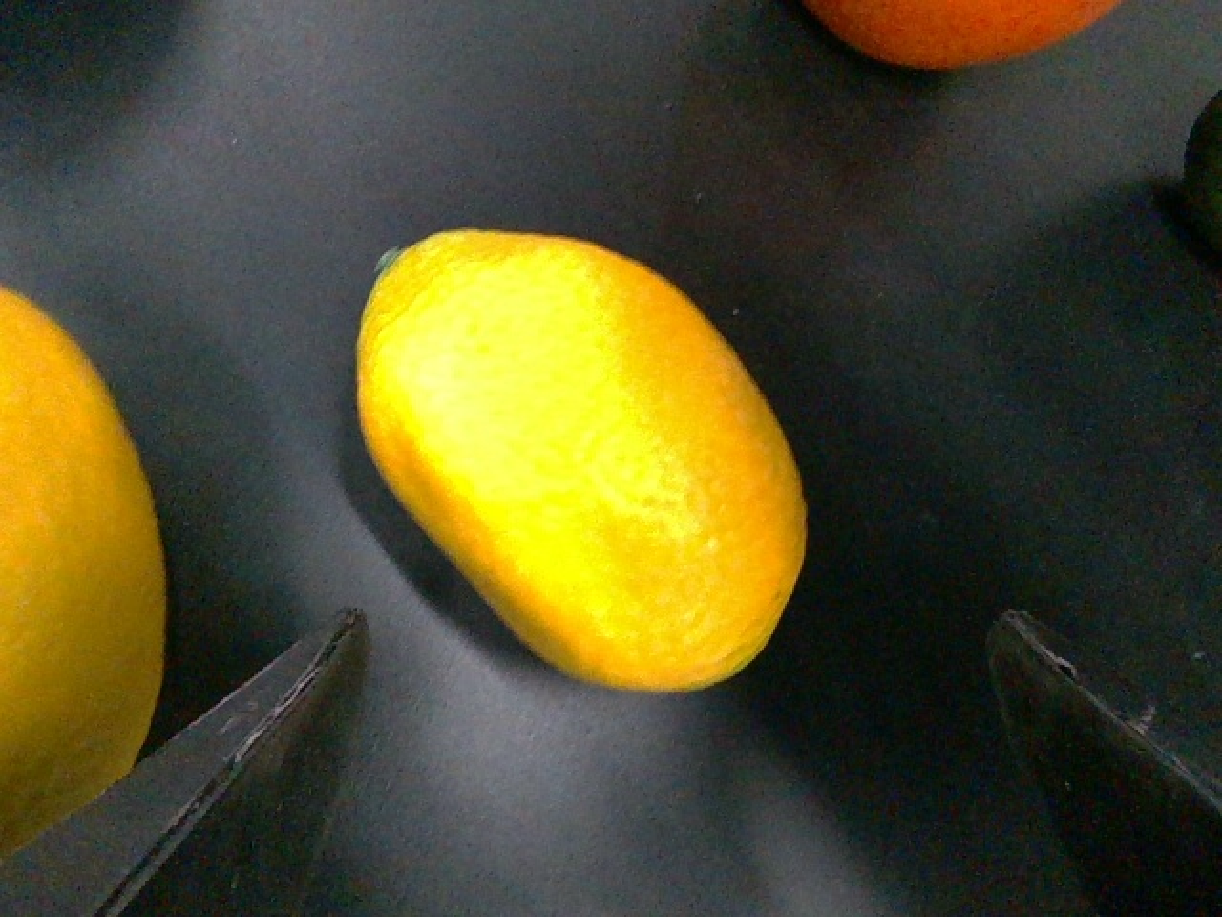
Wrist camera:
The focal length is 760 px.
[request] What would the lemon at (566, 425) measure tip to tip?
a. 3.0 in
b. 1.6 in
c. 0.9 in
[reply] a. 3.0 in
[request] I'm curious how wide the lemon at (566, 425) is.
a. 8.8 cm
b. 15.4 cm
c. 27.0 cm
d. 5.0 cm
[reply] d. 5.0 cm
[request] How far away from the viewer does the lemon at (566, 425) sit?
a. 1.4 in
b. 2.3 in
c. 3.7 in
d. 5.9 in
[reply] c. 3.7 in
